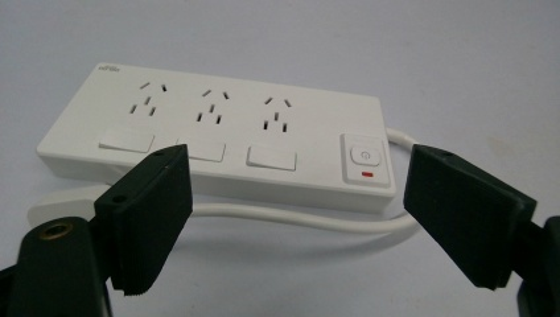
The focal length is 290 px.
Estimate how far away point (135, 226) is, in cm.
6.9
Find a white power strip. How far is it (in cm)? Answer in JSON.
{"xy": [288, 145], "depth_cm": 18.3}
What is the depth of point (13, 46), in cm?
24.8
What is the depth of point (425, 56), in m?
0.297
